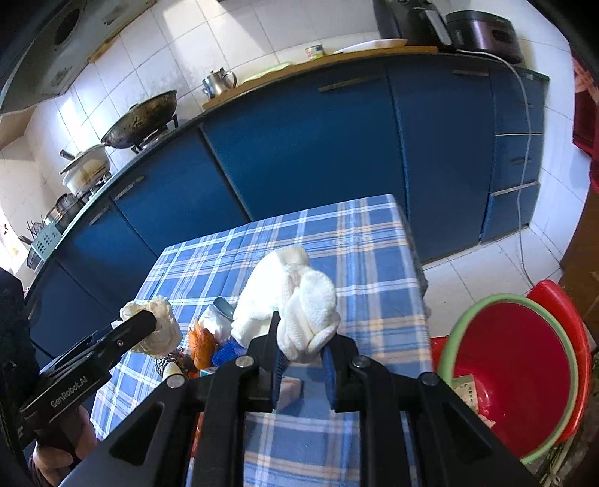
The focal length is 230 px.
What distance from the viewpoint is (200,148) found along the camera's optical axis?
481mm

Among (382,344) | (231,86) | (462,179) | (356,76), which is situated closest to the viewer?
(382,344)

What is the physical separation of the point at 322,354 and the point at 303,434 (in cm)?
14.4

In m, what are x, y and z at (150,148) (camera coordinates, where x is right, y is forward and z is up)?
(-0.384, 0.445, 0.285)

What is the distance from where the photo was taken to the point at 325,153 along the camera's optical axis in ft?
1.709

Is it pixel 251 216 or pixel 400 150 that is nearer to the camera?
pixel 400 150

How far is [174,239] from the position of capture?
658 millimetres

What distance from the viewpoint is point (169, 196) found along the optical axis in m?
0.555

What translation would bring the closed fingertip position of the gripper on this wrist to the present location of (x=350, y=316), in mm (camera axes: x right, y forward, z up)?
(54, 110, -25)

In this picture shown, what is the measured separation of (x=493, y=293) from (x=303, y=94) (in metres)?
0.923

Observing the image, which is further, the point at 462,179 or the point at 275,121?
the point at 462,179

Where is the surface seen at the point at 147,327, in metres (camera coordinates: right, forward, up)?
(-0.115, 0.140, -0.051)

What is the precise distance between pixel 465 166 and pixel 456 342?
0.619 metres

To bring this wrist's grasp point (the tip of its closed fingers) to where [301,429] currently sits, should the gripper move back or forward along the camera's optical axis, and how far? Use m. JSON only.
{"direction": "forward", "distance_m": 0.042}

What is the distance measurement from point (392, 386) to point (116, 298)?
3.950 ft

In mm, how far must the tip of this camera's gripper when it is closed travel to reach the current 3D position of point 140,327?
120

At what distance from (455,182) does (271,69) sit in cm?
80.7

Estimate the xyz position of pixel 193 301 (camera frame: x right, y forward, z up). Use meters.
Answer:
(-0.176, 0.346, -0.068)

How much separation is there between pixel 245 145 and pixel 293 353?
524mm

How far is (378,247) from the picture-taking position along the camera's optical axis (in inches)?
11.36

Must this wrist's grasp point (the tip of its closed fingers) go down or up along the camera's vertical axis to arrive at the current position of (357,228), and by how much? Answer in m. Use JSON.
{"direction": "up", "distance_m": 0.083}

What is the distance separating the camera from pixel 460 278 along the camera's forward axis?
2.473 feet

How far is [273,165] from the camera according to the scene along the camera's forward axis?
53.5 centimetres

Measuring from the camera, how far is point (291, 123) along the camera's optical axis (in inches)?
18.23

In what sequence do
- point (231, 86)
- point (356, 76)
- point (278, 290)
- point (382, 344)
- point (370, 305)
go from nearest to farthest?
point (278, 290)
point (382, 344)
point (370, 305)
point (356, 76)
point (231, 86)

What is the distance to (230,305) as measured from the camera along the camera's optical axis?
29.5cm
